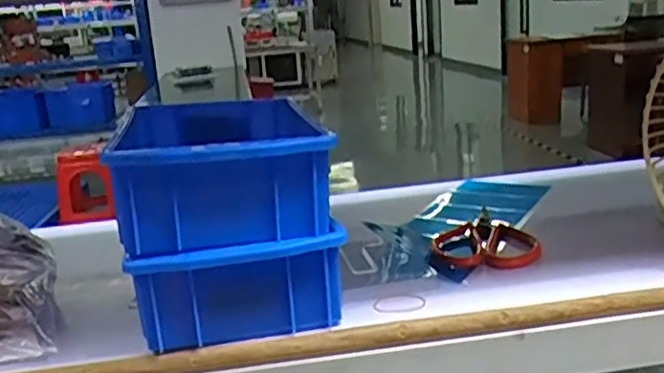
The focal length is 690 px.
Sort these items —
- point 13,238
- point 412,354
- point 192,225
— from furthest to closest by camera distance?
point 13,238, point 412,354, point 192,225

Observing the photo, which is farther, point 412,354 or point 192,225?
point 412,354

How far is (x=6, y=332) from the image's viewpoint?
0.427 meters

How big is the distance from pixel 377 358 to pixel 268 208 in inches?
4.69

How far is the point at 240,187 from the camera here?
39.7 cm

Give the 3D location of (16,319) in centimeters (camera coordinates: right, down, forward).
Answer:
(-19.7, 8.3, 43.2)

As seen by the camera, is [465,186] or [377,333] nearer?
[377,333]

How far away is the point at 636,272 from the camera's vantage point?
48.4 cm

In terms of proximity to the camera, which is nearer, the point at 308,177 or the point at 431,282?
the point at 308,177

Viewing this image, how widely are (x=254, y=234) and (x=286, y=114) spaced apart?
0.190 m

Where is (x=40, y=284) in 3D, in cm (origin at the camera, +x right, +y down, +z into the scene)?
(-19.4, 6.5, 46.1)

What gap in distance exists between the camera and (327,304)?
43.0 centimetres

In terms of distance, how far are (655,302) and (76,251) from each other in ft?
1.611

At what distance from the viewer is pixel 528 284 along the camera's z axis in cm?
47.9

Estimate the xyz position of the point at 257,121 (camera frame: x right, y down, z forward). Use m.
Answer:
(-0.061, -0.053, 0.571)

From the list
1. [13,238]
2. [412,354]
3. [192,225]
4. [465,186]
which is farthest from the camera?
[465,186]

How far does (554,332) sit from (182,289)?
0.786ft

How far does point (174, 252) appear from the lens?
39.9cm

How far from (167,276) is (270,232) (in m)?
0.064

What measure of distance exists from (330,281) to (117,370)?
14.0cm

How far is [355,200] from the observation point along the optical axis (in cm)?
70.9

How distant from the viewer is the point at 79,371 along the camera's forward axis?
414 millimetres

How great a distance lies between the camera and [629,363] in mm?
459
